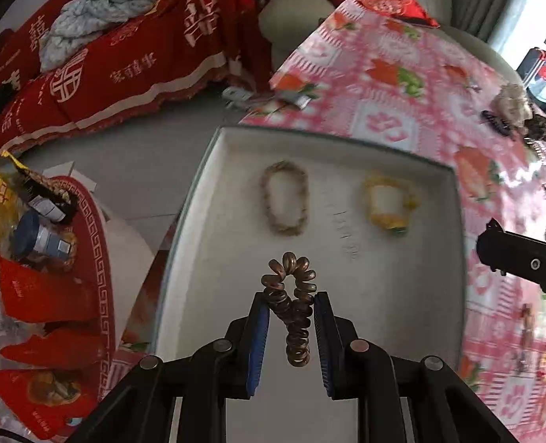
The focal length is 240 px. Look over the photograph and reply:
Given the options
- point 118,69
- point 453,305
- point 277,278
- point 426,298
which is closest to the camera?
point 277,278

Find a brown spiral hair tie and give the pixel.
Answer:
(291, 287)

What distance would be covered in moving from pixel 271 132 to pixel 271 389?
19.7 centimetres

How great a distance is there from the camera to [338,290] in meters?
0.166

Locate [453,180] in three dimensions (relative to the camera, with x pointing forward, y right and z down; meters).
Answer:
(0.167, 0.155, -0.038)

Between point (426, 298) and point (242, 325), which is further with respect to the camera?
point (426, 298)

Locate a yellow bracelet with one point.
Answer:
[388, 204]

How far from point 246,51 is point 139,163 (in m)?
0.609

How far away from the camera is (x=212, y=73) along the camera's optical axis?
2.571 ft

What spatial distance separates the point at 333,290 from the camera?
0.544 feet

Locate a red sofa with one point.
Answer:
(112, 66)

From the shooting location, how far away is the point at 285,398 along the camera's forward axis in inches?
5.46

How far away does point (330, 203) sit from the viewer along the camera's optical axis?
192 mm

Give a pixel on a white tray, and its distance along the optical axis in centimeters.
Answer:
(226, 157), 21.0 centimeters

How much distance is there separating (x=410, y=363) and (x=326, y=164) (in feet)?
0.567

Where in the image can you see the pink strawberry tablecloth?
[388,86]

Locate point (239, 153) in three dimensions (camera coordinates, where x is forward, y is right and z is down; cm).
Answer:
(21.0, -3.0, -6.1)

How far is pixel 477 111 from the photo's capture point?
0.248 meters

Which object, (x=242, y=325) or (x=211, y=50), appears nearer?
(x=242, y=325)

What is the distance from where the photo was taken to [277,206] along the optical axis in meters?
0.192

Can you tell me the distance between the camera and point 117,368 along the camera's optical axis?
13.0 centimetres

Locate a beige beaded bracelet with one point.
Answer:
(285,198)

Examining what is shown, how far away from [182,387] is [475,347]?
234 mm
